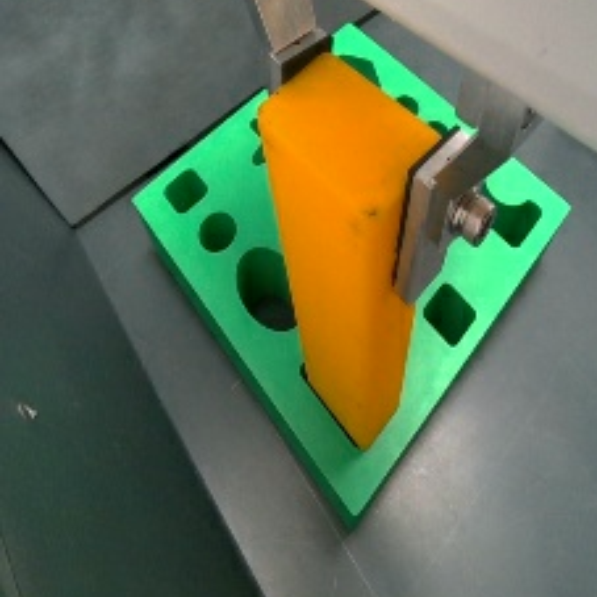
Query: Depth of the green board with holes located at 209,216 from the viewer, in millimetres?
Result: 296 mm
